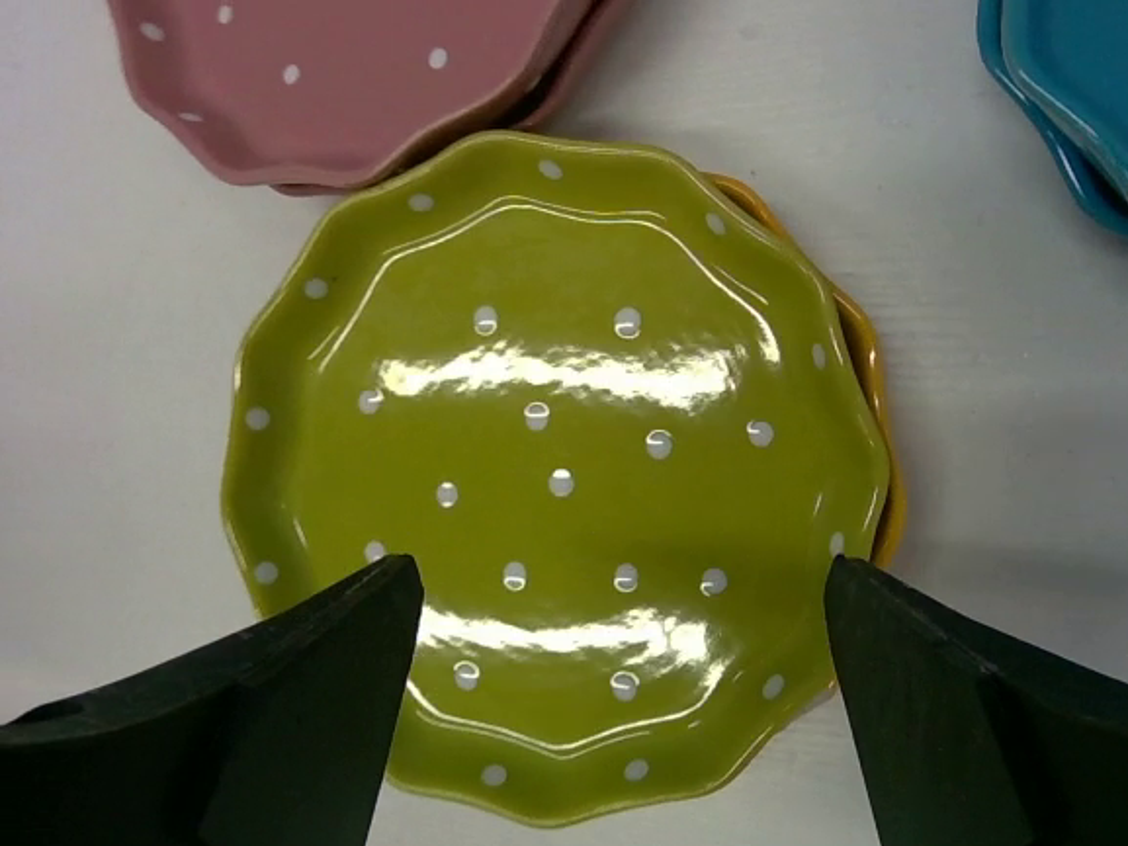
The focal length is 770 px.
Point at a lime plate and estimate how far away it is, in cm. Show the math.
Location: (536, 370)
Edges: (349, 199), (769, 736)
Apparent size = √((769 - 349)² + (736 - 199)²) = 682 px
Real size ≈ 18.7 cm
Depth = focal length · real size / apparent size = 770 · 18.7 / 682 = 21.1 cm
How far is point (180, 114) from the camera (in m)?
0.243
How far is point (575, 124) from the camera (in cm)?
24.1
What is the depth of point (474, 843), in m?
0.272
